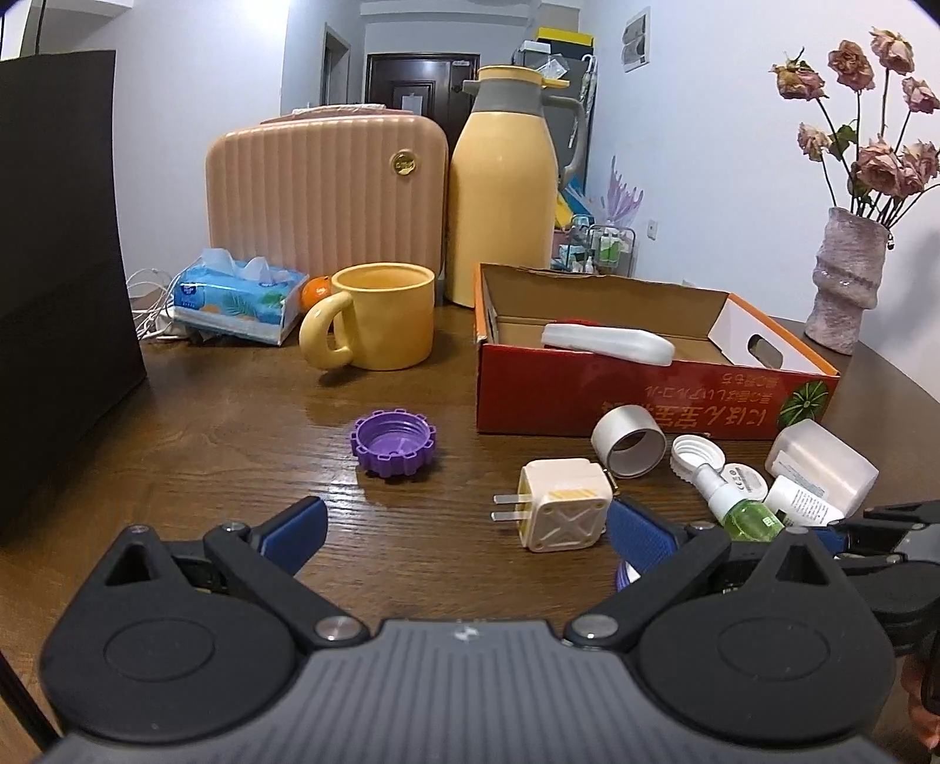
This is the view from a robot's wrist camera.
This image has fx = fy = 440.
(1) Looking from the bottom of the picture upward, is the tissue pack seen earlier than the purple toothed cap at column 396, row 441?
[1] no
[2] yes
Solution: 1
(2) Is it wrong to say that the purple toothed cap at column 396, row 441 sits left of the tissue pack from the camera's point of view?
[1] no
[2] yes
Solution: 2
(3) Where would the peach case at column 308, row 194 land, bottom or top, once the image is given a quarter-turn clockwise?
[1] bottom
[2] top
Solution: 2
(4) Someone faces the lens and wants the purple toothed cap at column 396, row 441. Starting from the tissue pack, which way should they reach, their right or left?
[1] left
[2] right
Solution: 1
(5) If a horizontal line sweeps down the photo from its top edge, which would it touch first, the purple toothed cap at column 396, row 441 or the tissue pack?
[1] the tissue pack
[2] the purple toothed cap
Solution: 1
